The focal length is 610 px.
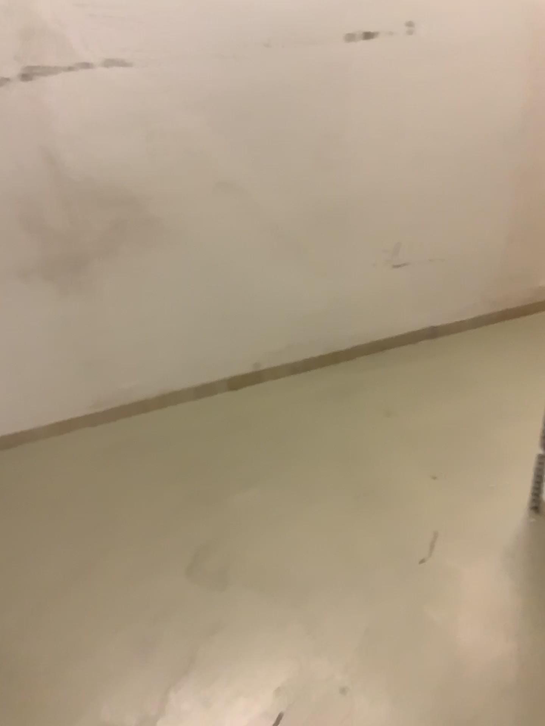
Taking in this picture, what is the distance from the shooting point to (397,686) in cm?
148

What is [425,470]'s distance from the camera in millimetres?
2137

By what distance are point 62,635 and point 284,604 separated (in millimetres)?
618

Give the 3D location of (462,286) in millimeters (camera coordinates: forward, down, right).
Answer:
(2947, -330, 919)

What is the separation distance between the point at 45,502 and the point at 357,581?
114 centimetres

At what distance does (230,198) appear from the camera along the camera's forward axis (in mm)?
2357

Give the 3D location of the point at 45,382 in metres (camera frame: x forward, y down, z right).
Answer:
(2.41, 0.11, -0.89)

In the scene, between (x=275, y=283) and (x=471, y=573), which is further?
(x=275, y=283)

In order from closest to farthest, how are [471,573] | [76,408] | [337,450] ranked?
[471,573] < [337,450] < [76,408]

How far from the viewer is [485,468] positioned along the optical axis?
2.12 metres

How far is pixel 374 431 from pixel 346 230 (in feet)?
2.81

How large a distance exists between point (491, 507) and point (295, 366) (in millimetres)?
1127

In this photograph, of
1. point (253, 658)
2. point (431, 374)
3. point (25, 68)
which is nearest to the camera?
point (253, 658)

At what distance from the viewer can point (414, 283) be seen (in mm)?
2842

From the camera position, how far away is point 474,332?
9.88ft

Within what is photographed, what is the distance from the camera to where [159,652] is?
5.32 ft

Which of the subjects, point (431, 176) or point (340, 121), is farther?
point (431, 176)

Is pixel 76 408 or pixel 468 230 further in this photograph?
pixel 468 230

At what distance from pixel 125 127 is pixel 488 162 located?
157 centimetres

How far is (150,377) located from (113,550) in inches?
31.9

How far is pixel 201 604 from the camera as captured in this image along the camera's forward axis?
1.75m

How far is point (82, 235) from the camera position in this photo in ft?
7.28

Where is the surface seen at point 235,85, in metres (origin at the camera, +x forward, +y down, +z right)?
(2.18, -0.96, -0.13)
